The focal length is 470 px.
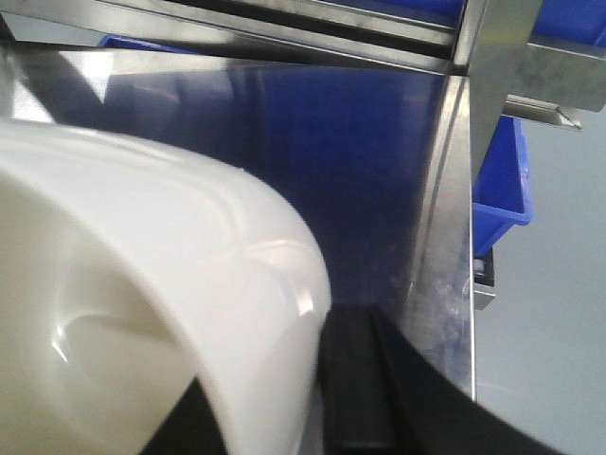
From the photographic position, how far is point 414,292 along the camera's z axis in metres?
0.338

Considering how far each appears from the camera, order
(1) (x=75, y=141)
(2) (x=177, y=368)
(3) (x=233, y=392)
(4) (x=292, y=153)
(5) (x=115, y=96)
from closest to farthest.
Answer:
(3) (x=233, y=392), (1) (x=75, y=141), (2) (x=177, y=368), (4) (x=292, y=153), (5) (x=115, y=96)

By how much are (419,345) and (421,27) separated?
36.0 cm

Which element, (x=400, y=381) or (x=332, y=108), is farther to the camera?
(x=332, y=108)

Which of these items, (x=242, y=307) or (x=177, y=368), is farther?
(x=177, y=368)

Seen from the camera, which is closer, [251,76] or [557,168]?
[251,76]

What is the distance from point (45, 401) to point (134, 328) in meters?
0.039

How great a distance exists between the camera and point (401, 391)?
0.077 m

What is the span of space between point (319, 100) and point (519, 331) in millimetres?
984

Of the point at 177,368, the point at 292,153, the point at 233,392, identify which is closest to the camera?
the point at 233,392

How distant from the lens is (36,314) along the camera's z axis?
0.536 feet

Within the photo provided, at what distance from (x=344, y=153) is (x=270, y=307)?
350 millimetres

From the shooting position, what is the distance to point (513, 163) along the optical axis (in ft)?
3.415

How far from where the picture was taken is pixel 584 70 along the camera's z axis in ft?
1.747

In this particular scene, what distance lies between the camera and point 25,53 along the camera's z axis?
0.528 m

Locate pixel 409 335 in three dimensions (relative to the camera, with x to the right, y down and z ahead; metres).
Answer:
(0.071, 0.082, 0.319)

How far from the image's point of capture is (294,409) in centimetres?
9.5

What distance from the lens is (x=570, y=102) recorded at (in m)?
0.567

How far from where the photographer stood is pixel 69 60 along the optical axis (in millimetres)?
521

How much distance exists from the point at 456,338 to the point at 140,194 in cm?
27.9

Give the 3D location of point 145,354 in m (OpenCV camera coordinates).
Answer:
(-0.056, 0.049, 0.166)

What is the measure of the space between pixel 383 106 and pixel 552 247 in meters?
1.092

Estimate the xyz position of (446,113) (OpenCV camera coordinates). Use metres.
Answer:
(0.140, -0.098, 0.463)
